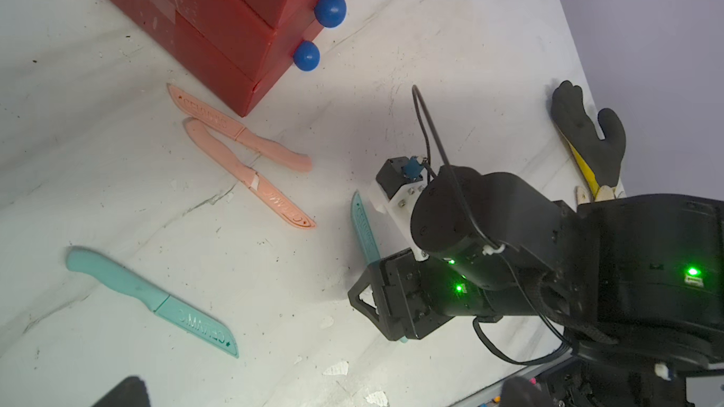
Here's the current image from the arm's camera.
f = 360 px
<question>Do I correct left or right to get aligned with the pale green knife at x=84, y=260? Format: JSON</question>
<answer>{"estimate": "left"}</answer>
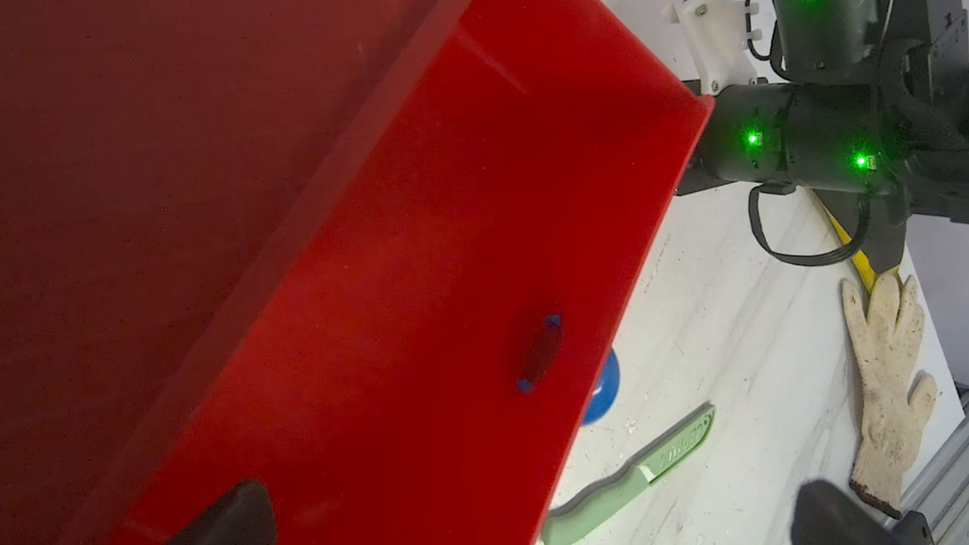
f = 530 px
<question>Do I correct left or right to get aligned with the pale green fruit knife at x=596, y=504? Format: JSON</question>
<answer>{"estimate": "right"}</answer>
